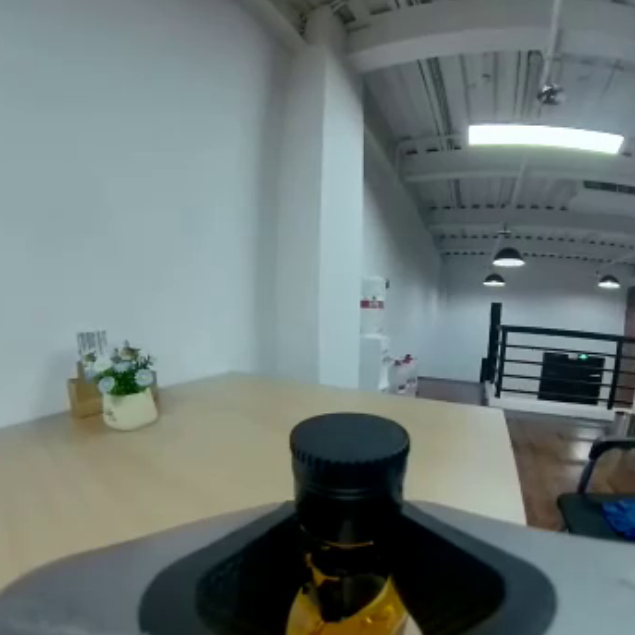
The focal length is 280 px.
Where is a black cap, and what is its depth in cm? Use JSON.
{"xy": [347, 458], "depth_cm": 8.1}
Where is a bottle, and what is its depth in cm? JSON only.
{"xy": [347, 576], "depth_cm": 8.8}
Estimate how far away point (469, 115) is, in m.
1.973
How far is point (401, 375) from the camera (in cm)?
299.7
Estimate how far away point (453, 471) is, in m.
0.409
